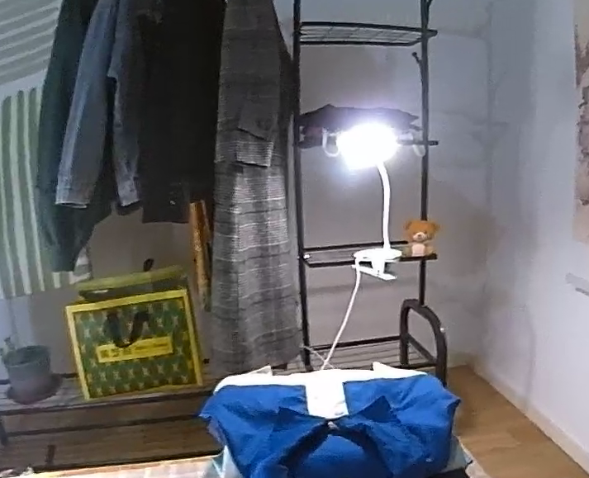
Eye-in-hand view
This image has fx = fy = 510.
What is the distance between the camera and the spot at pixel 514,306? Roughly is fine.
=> Somewhere near 1.58 m.
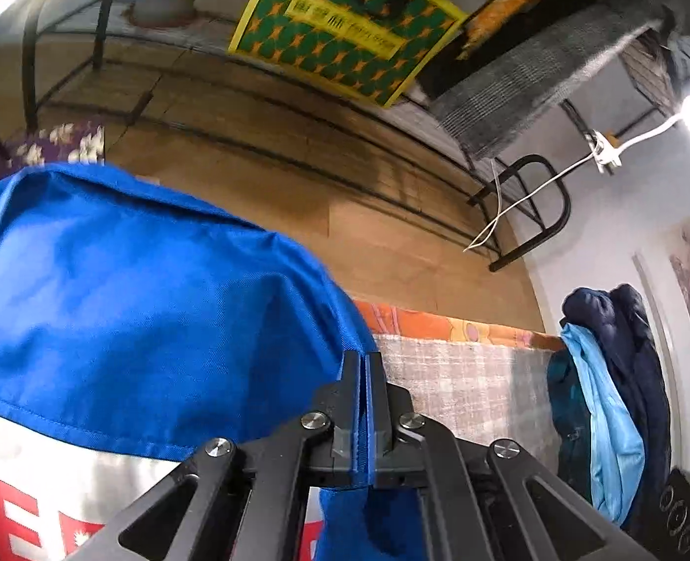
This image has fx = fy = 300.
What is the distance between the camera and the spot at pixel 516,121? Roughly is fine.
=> Somewhere near 0.40 m.
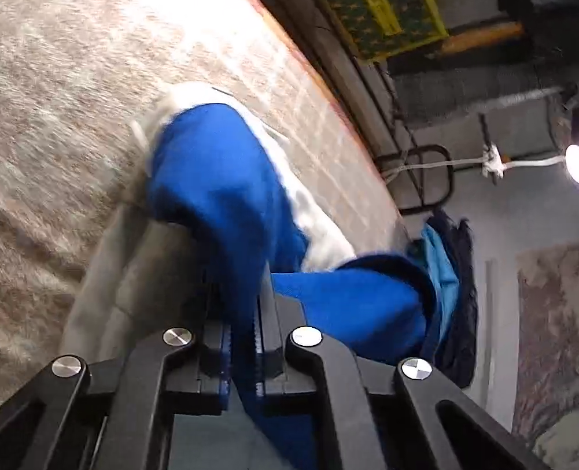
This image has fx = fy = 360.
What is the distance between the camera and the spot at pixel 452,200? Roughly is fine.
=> Somewhere near 1.69 m.
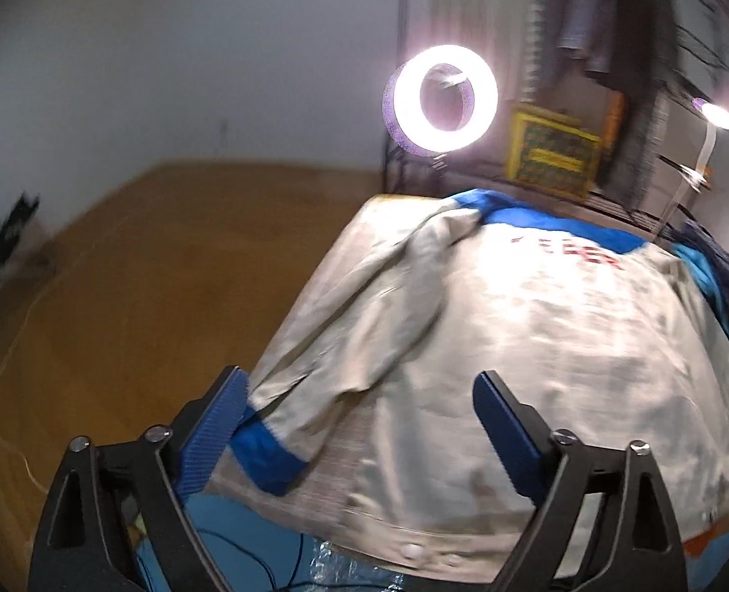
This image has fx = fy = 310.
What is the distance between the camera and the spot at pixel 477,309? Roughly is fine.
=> Somewhere near 0.40 m.
